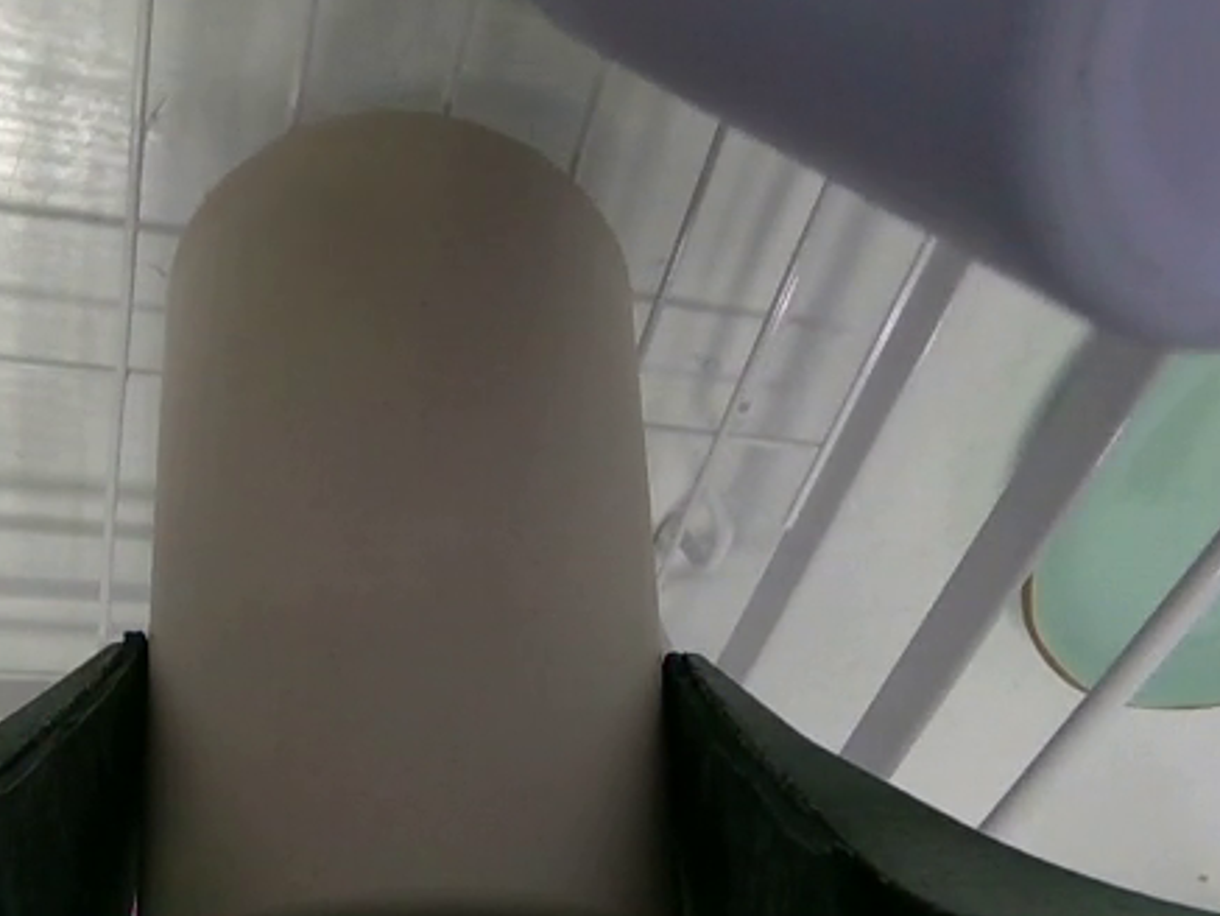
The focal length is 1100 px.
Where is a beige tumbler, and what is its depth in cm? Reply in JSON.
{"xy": [411, 881], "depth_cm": 10.4}
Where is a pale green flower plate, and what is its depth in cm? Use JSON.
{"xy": [1210, 423], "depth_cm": 31.9}
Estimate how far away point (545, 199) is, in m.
0.159
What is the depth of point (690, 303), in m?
0.275
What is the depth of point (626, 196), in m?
0.255
